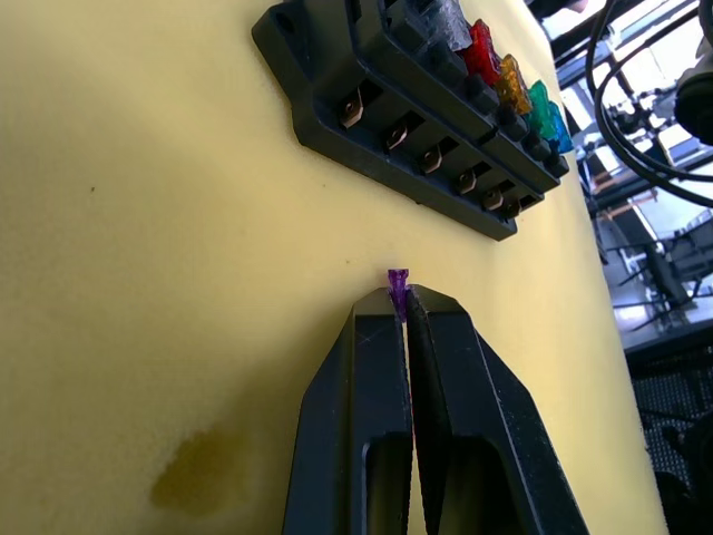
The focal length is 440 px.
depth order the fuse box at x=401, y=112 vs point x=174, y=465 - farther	The fuse box at x=401, y=112
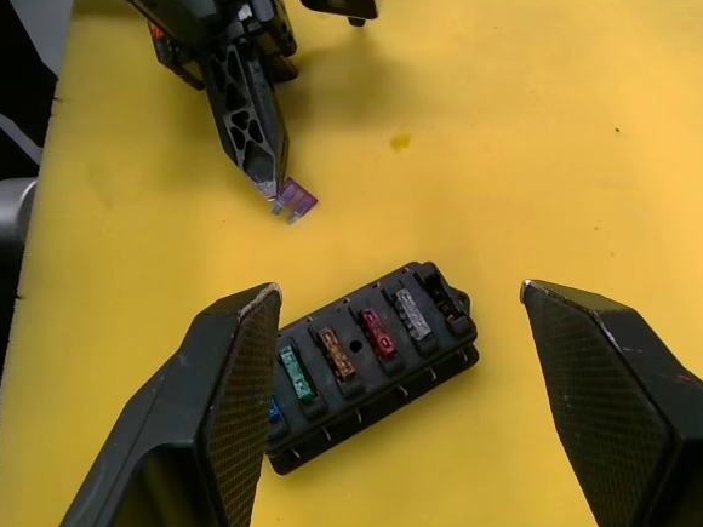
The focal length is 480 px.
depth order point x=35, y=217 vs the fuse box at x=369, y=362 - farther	Point x=35, y=217
